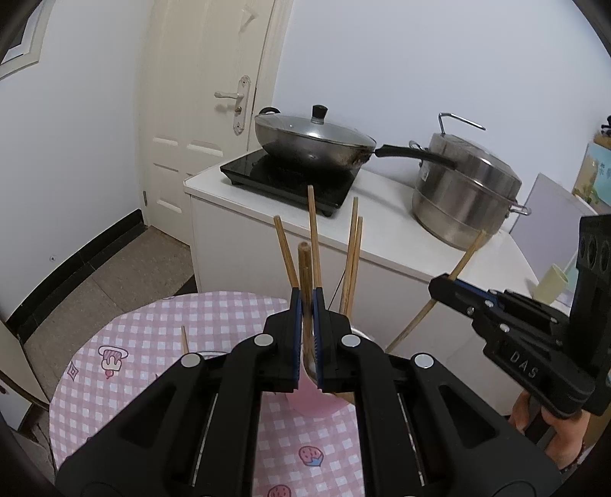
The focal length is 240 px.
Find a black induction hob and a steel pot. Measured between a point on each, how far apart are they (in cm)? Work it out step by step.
Black induction hob: at (259, 171), depth ≈ 50.1 cm
Steel pot: at (457, 202), depth ≈ 44.9 cm
Gap across the image ≈ 44.5 cm
Depth gap = 50.1 - 44.9 = 5.2 cm
Distance = √(gap across the image² + depth gap²) = √(44.5² + 5.2²) = 44.8 cm
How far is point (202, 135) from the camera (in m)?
0.967
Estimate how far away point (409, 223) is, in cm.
54.6
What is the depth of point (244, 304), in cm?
34.9
